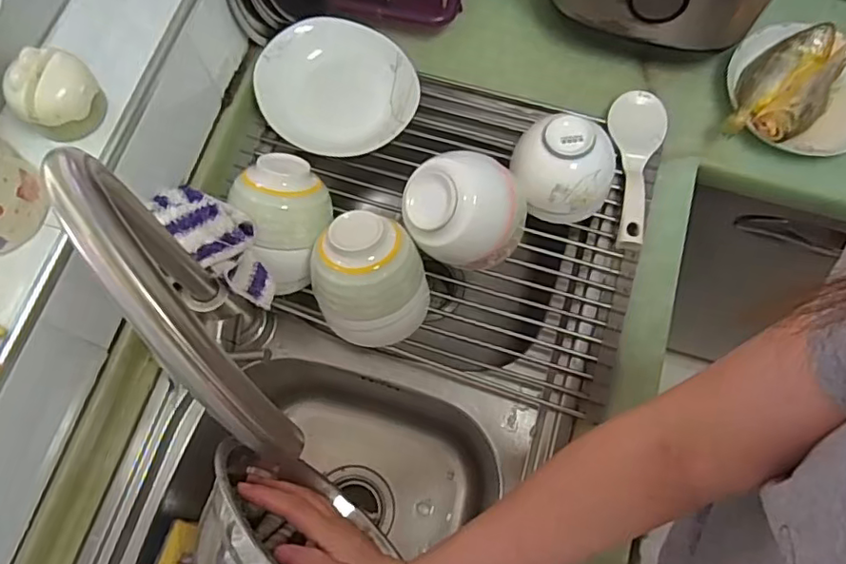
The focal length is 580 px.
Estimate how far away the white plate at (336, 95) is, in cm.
69.1
